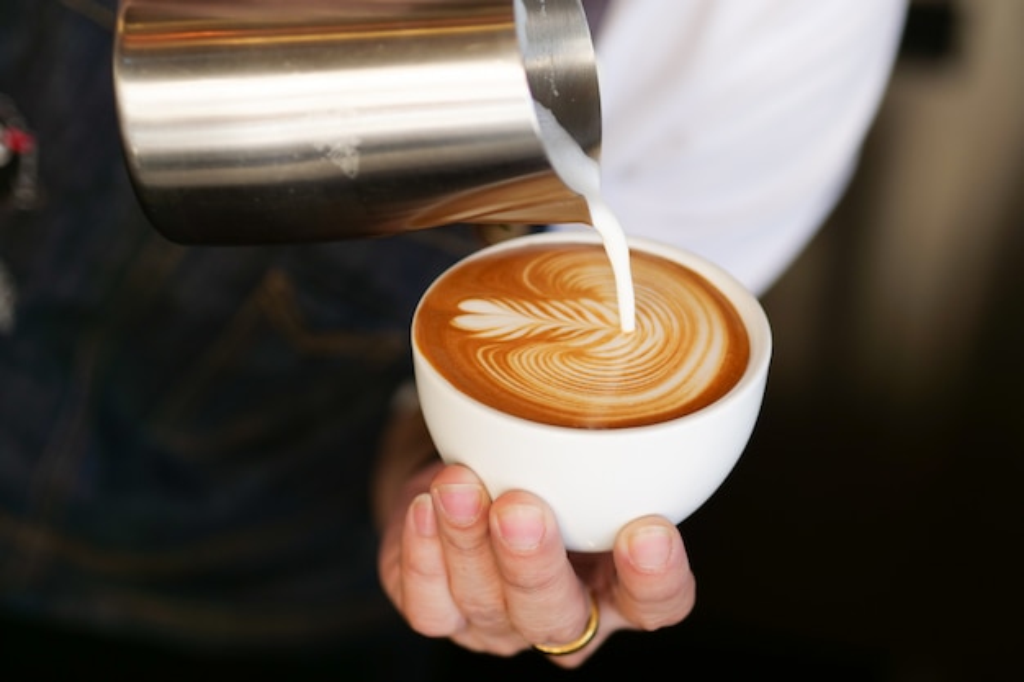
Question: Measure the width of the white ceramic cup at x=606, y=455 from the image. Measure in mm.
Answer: About 88 mm.

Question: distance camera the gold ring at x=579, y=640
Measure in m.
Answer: About 0.544 m.

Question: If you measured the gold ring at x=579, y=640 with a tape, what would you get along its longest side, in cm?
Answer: About 2.1 cm.

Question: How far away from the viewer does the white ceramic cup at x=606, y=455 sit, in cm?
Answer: About 45.6 cm.

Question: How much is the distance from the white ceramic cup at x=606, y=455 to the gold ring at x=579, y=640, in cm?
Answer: About 11.0 cm.

